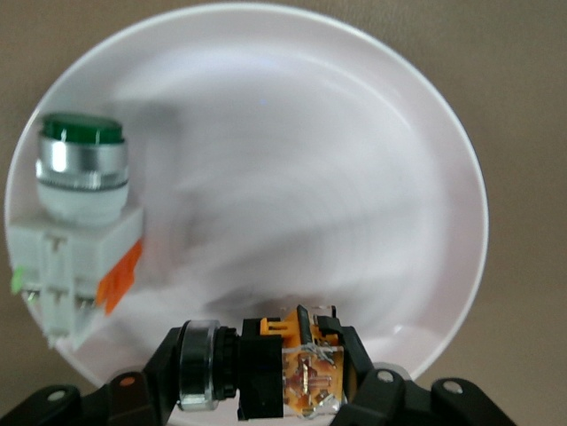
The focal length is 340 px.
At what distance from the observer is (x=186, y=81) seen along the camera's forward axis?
0.406 feet

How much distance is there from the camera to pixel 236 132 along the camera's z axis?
132 mm

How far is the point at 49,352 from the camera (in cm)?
17.2

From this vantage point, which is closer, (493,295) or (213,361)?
(213,361)

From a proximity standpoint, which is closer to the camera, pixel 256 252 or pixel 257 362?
pixel 257 362

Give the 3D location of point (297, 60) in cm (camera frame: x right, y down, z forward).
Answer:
(0.4, -5.4, 12.1)

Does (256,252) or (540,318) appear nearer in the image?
(256,252)

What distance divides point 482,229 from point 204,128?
0.113 m

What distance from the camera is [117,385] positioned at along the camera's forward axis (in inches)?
4.23

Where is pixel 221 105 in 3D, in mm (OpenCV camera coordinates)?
(-24, -41, 128)

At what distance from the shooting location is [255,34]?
115 millimetres

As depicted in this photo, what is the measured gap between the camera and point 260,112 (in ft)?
0.424

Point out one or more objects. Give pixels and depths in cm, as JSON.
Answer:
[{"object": "orange switch", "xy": [266, 372], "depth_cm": 13.0}, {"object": "pink plate", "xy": [354, 177], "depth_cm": 13.9}]

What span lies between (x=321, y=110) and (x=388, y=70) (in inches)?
1.07

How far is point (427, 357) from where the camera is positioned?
15.3cm

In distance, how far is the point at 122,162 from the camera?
0.117m

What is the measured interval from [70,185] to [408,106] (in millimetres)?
119

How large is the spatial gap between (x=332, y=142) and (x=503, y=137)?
7.0 centimetres
